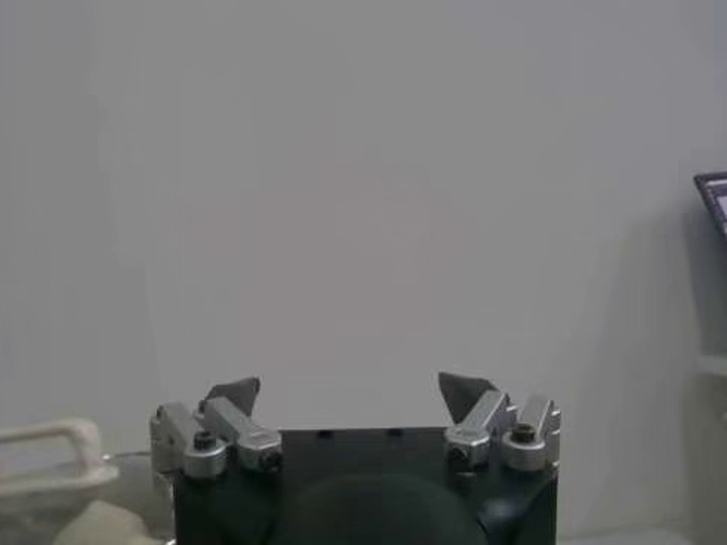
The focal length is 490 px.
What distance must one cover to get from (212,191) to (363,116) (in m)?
0.23

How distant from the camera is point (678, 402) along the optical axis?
2.204 ft

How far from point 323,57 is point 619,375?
583 mm

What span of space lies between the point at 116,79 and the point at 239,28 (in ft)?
0.58

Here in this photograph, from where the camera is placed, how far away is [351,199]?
2.147 ft

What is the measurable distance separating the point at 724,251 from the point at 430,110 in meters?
0.45

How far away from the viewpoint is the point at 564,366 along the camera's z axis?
2.183 ft

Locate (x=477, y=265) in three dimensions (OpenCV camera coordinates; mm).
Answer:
(152, -9, 664)

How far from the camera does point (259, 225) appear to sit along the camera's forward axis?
2.128 ft

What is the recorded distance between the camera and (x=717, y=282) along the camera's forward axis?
2.245ft

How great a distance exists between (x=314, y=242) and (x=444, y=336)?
0.22 m

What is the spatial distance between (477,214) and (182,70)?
43.8 centimetres

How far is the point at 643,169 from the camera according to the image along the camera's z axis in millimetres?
685

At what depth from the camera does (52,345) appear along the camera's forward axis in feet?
2.01

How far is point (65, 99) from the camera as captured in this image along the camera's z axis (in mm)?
630

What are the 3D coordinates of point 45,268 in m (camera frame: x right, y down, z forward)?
(-0.418, -0.005, 0.615)

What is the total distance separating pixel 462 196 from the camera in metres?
0.67

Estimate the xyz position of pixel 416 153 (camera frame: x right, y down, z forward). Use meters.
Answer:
(0.071, -0.159, 0.662)
